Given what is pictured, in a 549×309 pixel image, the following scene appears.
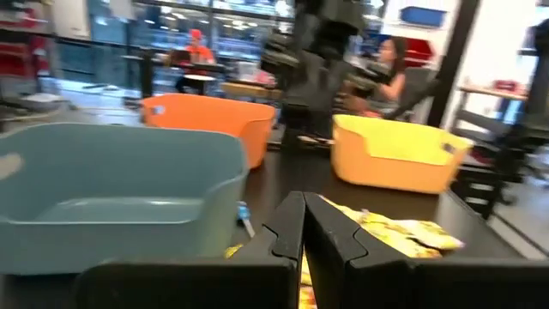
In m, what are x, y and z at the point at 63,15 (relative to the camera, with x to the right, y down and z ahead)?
(-3.112, -2.066, 4.012)

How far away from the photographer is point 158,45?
13.723 feet

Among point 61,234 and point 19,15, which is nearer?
point 61,234

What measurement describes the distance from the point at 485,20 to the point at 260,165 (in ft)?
13.45

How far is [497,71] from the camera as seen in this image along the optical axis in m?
3.47

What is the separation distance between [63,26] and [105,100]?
120.3 centimetres

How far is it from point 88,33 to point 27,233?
503.8 centimetres

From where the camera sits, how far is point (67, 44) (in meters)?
4.16

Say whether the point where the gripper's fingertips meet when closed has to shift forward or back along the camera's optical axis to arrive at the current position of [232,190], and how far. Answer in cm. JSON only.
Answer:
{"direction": "forward", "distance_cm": 19.1}

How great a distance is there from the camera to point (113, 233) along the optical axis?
0.854 ft

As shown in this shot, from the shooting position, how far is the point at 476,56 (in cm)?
348.9

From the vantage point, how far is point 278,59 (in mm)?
389

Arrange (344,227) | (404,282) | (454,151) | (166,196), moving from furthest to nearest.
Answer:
(454,151), (166,196), (344,227), (404,282)

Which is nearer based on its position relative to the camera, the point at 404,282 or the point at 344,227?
the point at 404,282

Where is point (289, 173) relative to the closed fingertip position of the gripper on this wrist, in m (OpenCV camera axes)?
(0.018, 0.018, 0.515)

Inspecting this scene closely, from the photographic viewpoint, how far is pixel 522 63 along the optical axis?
3.36m

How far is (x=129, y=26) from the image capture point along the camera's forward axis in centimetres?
409.2

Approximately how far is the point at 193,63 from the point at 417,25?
3.22 metres

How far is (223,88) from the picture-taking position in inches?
87.06

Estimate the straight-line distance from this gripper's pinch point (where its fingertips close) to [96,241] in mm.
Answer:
240

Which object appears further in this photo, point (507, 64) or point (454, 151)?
point (507, 64)

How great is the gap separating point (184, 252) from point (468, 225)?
0.49 meters

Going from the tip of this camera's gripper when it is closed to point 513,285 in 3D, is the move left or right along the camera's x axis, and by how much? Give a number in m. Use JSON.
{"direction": "right", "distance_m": 0.020}

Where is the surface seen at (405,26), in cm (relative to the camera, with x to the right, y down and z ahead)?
(182.6, -186.9, 392.5)

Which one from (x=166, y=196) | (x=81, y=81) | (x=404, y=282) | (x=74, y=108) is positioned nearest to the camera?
(x=404, y=282)

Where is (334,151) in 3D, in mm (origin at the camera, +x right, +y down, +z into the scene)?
(134, -14, 645)

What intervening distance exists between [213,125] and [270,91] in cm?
152.8
